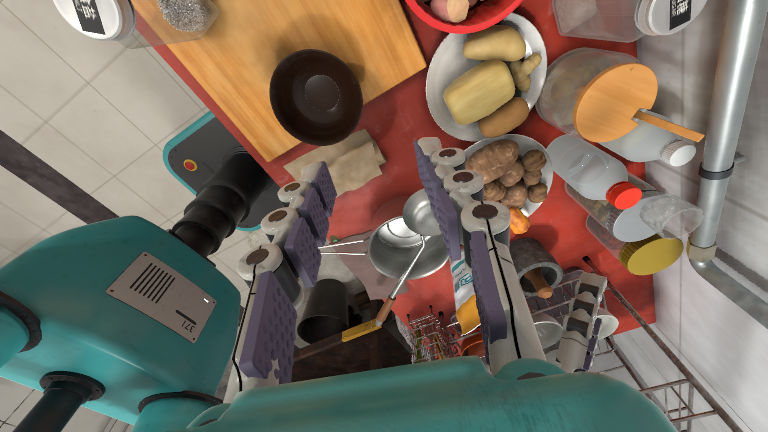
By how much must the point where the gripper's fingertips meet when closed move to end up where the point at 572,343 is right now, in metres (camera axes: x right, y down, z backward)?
(0.187, 0.139, -0.134)

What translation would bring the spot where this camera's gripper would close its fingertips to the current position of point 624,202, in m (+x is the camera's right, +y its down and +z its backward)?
(0.318, -0.002, -0.232)

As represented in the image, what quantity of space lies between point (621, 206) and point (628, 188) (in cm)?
2.6

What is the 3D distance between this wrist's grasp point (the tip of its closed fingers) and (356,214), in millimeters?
426

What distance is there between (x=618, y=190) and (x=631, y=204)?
2.8 cm

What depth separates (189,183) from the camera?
1166mm

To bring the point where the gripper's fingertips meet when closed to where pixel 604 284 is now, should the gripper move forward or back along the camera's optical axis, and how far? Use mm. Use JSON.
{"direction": "forward", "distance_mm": 171}

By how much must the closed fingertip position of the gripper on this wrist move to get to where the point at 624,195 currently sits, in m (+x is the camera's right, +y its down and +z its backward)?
(0.313, -0.010, -0.226)

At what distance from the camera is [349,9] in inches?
14.66

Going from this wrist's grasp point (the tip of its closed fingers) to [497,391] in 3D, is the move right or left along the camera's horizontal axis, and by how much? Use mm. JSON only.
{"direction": "right", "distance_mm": 21}

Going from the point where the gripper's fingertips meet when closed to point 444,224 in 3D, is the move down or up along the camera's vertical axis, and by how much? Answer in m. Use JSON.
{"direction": "down", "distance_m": 0.019}

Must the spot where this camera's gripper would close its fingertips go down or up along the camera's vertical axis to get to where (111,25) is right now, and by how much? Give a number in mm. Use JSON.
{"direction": "up", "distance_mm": 139}

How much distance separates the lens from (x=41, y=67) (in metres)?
1.130

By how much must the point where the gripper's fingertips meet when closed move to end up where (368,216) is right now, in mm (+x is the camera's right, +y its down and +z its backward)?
(-25, 17, -427)

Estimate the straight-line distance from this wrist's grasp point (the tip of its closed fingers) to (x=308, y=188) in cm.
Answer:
3.2

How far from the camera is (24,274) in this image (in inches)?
16.68

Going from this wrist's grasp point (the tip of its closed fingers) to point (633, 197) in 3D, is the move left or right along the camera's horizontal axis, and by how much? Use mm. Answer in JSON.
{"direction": "right", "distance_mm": 327}

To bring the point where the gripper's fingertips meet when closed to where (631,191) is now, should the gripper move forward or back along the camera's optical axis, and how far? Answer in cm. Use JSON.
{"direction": "forward", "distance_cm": 22.3}

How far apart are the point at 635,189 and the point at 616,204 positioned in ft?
0.087

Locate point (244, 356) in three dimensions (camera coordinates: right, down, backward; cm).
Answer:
(-3.3, 3.3, -6.9)
